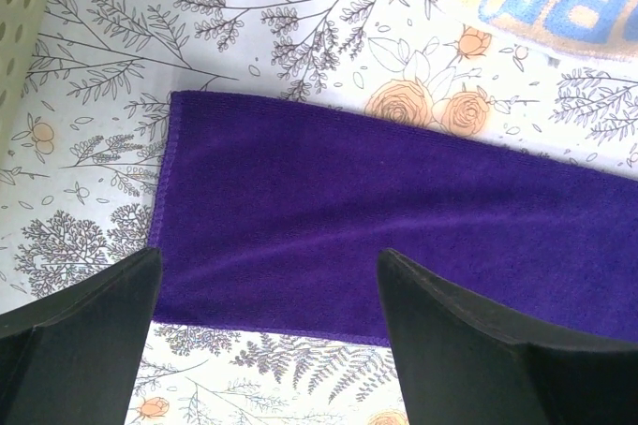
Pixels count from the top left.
The Euclidean distance from the gripper fingertips to the purple towel @ (304,185) is 9.1 centimeters.
